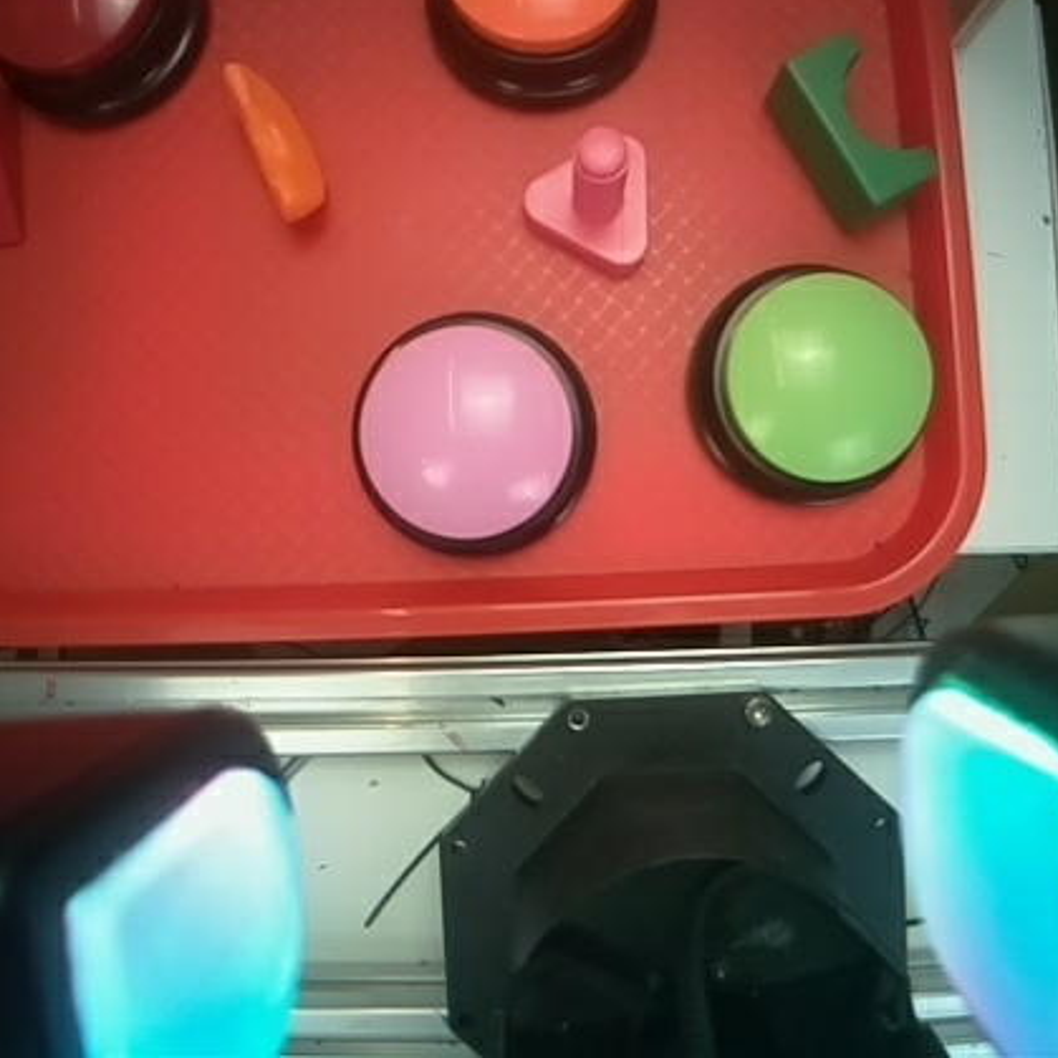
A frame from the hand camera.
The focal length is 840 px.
Edge to edge, how wide is the pink button seen at (475, 433) in cm? Number only. Answer: 7.6
What's the z-distance of the red tray seen at (137, 501) from the camera in cm? Number only. Answer: 29.3
Width of the green button seen at (821, 374) greater than 3 centimetres? Answer yes or no. Answer: yes
Depth to the dark green block seen at (847, 135), please. Give it in cm. Number only. Answer: 28.9
What's the depth of the pink button seen at (475, 433) in this frame in cm? Number only. Answer: 26.3
